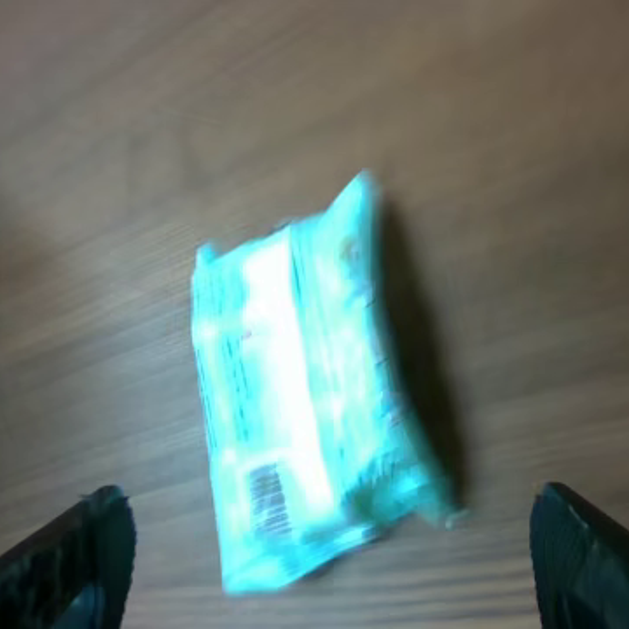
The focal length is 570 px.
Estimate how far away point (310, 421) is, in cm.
17.9
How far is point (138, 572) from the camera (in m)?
0.235
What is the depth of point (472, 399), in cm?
18.6
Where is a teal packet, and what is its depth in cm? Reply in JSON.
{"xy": [324, 465], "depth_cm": 17.4}
